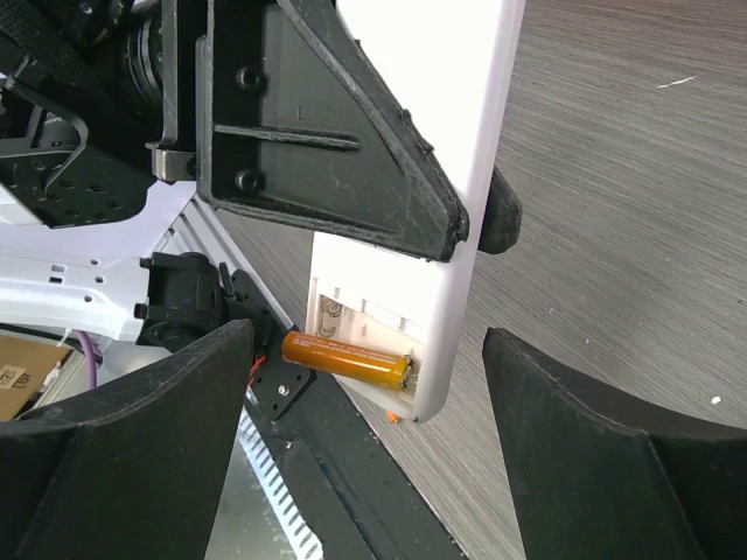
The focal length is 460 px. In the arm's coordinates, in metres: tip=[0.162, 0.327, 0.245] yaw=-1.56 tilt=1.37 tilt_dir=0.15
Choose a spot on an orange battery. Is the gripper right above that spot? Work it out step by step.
Orange battery: at (325, 355)
Where the gripper would land: (366, 334)
Offset right in the image ~ -0.007 m
Offset up in the image ~ -0.009 m
Image right, in the arm's axes = (cos(yaw), sin(yaw)) = (cos(-1.56), sin(-1.56)) = (0.011, -1.000)
Image up, in the arm's axes = (-sin(yaw), cos(yaw)) = (1.000, 0.011)
Move = offset right * image right + offset up * image up = -0.007 * (0.011, -1.000) + (-0.009) * (1.000, 0.011) = (-0.009, 0.007) m
New position = tip + move = (0.162, 0.327) + (-0.009, 0.007) = (0.153, 0.334) m
Length of the move = sqrt((-0.009)**2 + 0.007**2) = 0.011 m
Lined up (within 0.02 m)? 0.011 < 0.02, so yes
